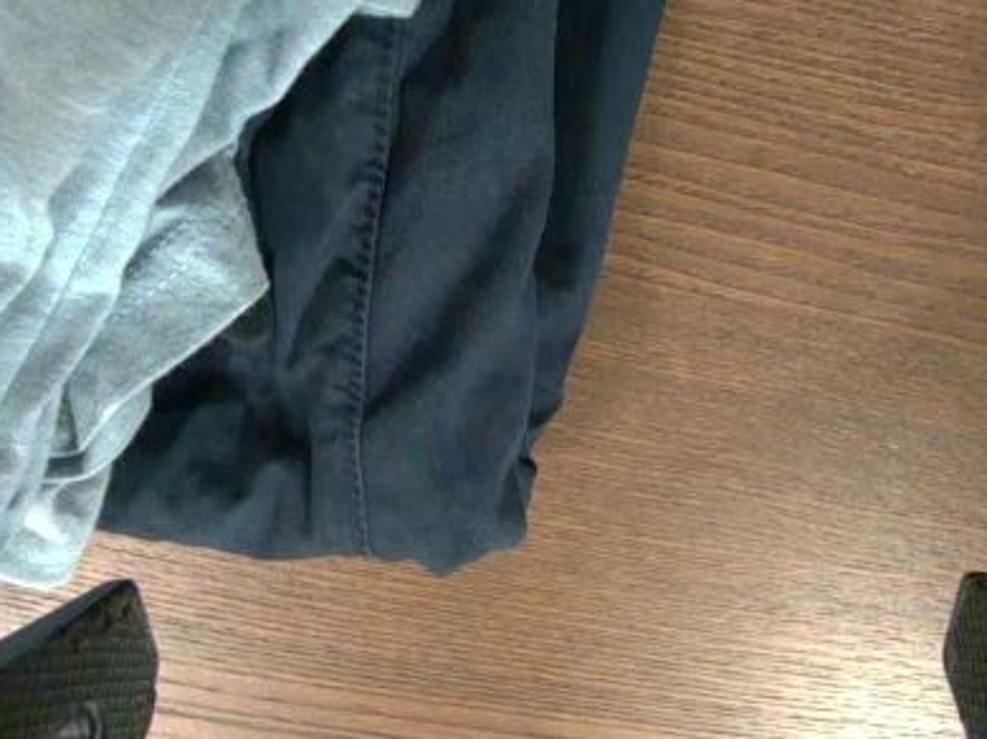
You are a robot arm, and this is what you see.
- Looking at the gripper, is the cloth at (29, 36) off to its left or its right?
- Confirmed: left.
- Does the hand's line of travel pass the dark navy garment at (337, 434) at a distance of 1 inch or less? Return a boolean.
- False
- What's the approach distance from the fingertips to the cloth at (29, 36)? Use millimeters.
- Approximately 55 millimeters.
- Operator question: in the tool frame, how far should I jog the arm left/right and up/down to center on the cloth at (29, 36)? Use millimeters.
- Aligning the claw with the cloth at (29, 36) in the end effector's frame takes 77 millimeters to the left and 58 millimeters up.
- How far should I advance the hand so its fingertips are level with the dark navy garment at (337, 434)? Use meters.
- Still 0.084 meters.
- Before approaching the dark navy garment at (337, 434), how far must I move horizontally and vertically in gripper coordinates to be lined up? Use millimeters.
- You'd move 48 millimeters to the left and 29 millimeters down.
